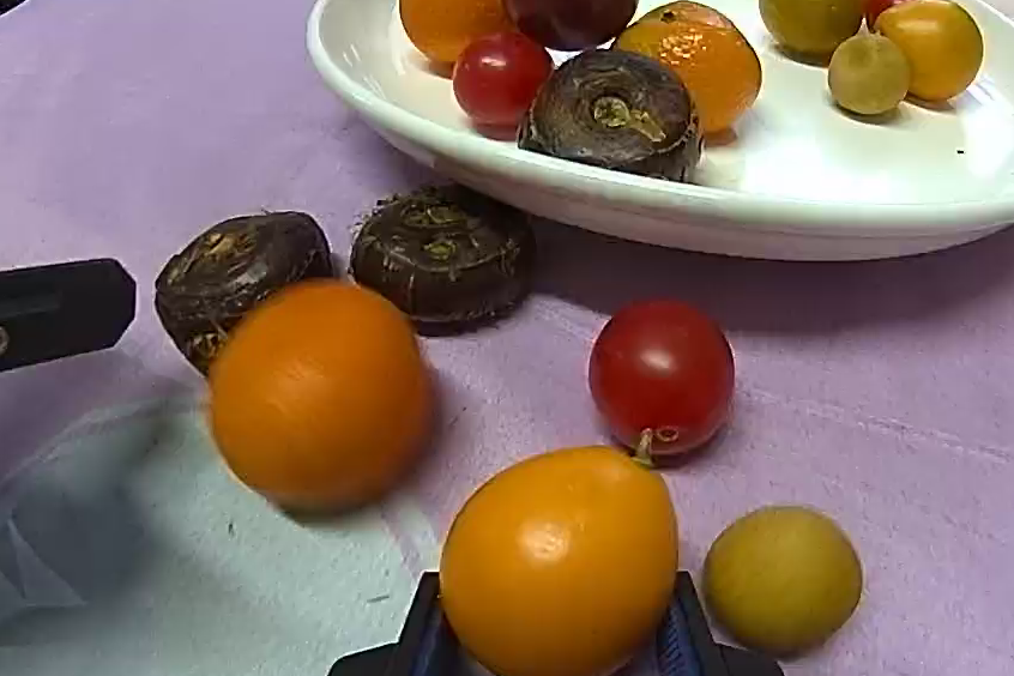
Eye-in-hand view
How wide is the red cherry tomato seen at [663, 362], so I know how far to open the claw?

2.8 centimetres.

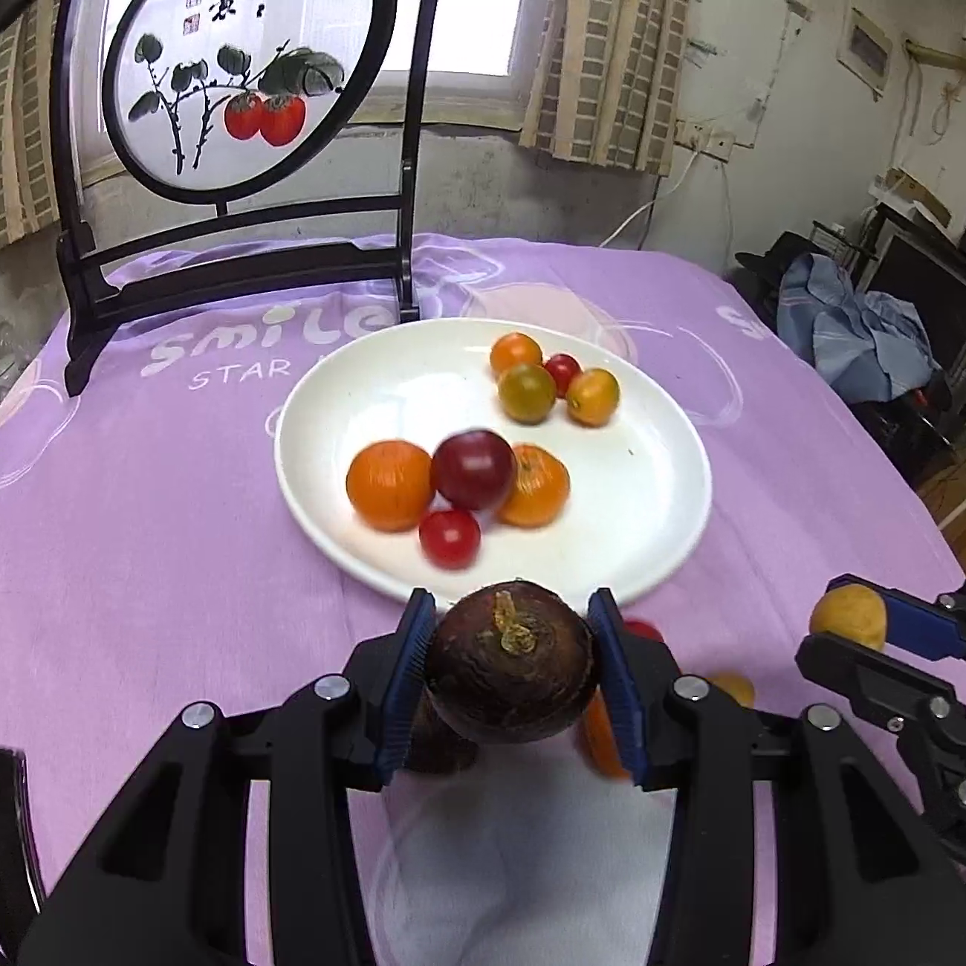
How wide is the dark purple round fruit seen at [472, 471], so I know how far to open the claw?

3.8 centimetres.

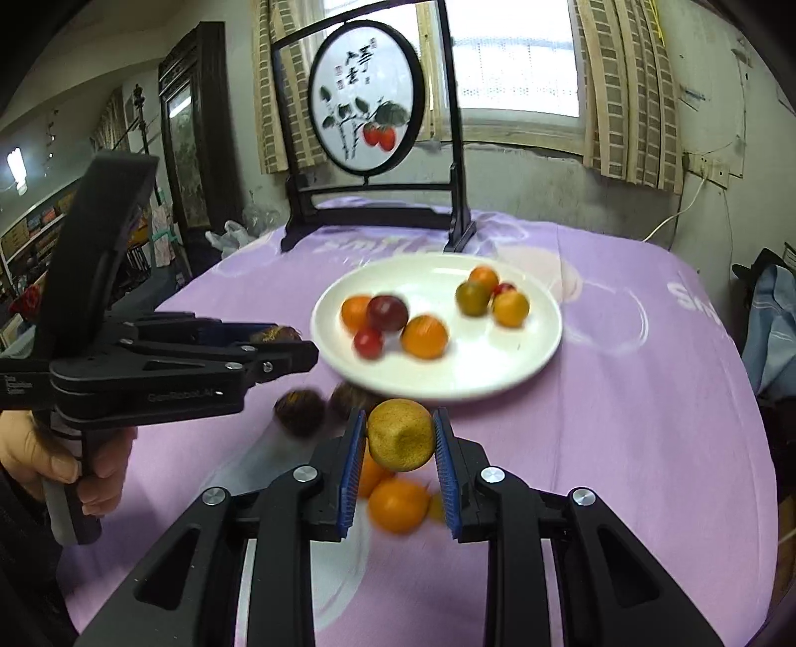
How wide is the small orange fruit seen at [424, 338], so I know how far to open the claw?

4.1 centimetres.

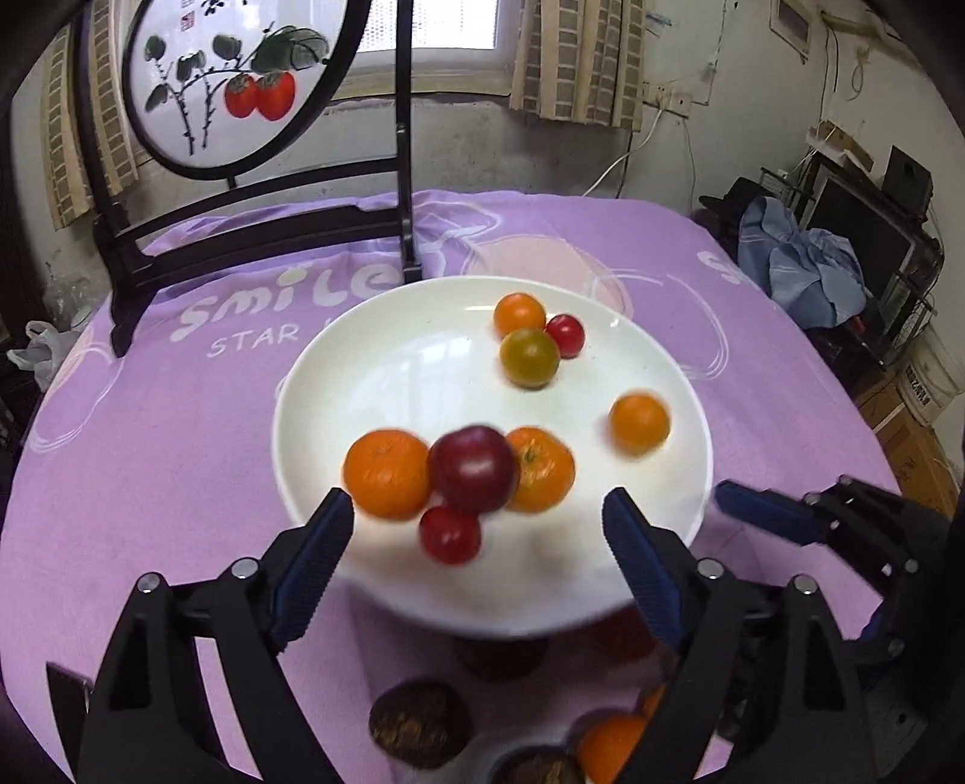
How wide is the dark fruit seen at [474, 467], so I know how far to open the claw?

3.7 centimetres.

